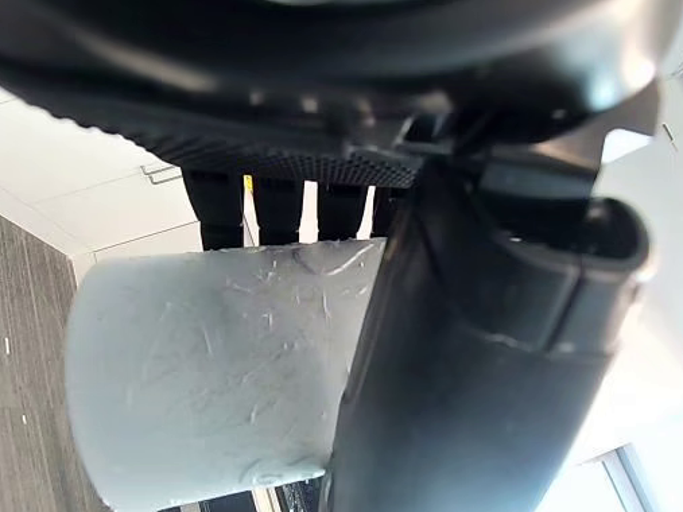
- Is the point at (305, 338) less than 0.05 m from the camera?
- No.
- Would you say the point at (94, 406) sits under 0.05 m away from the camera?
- No.
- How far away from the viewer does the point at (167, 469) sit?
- Approximately 0.097 m.
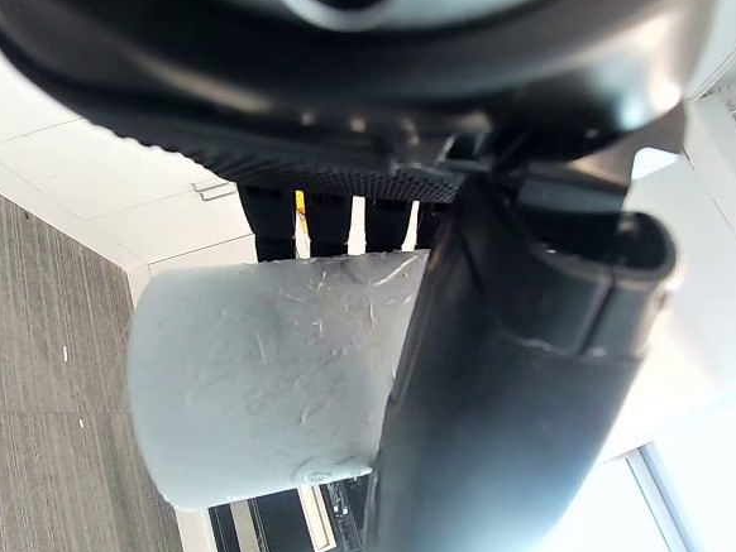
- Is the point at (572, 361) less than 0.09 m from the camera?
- Yes.
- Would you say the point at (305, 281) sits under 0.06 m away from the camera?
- No.
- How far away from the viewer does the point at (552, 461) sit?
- Approximately 0.057 m.
